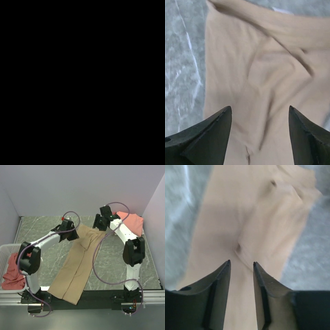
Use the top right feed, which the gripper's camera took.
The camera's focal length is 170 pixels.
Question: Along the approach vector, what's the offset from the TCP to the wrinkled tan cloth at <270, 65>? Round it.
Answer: 5 inches

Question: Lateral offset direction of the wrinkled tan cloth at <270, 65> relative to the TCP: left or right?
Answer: Right

